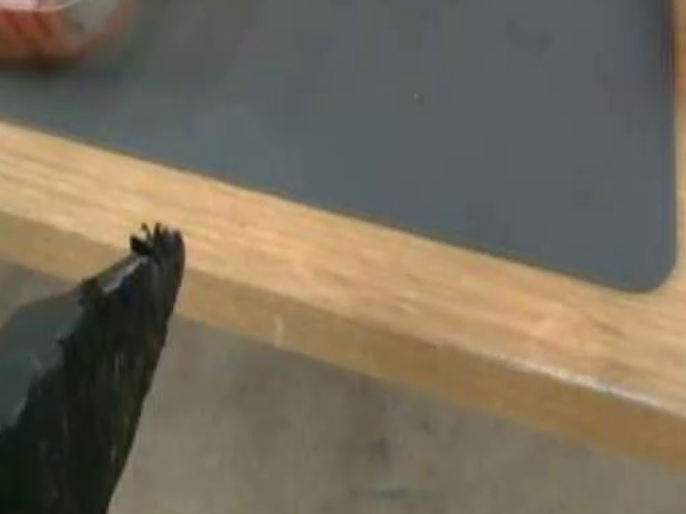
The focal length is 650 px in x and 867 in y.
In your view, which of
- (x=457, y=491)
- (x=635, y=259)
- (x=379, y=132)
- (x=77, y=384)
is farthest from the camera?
(x=457, y=491)

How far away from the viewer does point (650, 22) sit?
0.782 feet

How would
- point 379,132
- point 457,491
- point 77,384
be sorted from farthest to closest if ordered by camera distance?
point 457,491, point 379,132, point 77,384

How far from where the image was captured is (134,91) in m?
0.225

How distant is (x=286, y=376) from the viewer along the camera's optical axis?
3.420 feet

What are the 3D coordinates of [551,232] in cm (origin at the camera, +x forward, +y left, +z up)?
(19.1, -6.2, 0.5)

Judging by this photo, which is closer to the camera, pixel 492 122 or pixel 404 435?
pixel 492 122

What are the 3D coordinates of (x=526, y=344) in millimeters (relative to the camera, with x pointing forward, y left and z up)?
(173, -50, -18)

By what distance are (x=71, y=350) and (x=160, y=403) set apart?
0.975 metres

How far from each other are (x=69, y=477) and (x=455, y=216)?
0.133 m

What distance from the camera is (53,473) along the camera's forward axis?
0.267 feet

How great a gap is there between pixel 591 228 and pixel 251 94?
0.378 ft

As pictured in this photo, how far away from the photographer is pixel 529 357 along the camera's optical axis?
171mm

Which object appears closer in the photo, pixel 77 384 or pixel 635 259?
pixel 77 384

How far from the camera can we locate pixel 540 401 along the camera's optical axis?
0.176 metres

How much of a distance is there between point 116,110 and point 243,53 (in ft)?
0.148

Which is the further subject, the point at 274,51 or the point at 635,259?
the point at 274,51

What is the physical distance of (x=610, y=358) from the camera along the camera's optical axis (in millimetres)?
169

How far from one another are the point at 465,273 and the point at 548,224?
30mm

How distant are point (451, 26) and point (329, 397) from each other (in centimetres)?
82.0

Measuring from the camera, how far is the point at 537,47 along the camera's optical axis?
0.232m

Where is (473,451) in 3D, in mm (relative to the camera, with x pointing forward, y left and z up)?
(982, -200, -223)

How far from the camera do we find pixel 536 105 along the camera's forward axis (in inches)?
8.57
